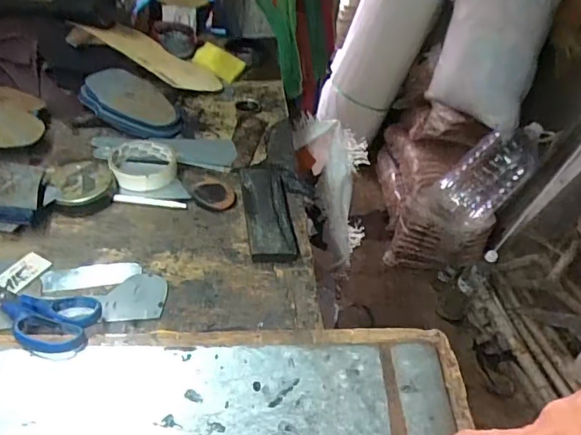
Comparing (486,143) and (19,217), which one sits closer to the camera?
(19,217)

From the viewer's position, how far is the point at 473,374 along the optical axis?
154.9 cm

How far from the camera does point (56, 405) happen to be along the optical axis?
403mm

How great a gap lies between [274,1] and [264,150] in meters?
0.332

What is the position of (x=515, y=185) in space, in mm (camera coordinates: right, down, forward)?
(740, -106, 1635)

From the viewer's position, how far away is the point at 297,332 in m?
0.464

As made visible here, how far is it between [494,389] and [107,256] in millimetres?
1353

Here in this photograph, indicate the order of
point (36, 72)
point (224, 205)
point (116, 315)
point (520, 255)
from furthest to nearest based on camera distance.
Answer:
point (520, 255) > point (36, 72) > point (224, 205) > point (116, 315)

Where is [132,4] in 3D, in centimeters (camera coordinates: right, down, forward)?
(-29.4, -39.6, 92.3)

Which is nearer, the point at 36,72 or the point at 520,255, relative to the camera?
the point at 36,72

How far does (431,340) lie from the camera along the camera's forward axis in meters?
0.468

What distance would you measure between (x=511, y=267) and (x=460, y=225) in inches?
11.24

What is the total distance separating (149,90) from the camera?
785 mm

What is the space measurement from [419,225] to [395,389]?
1302mm

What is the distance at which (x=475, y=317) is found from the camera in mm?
1639

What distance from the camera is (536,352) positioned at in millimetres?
1540

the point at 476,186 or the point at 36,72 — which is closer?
the point at 36,72

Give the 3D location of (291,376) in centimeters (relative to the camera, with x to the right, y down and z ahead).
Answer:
(0.1, 13.8, 42.9)

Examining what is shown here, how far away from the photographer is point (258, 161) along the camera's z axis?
0.727m

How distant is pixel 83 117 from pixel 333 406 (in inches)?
22.60

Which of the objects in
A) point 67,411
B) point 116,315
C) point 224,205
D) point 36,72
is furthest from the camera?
point 36,72

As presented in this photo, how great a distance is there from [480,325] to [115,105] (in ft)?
4.445

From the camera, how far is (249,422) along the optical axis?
402 mm
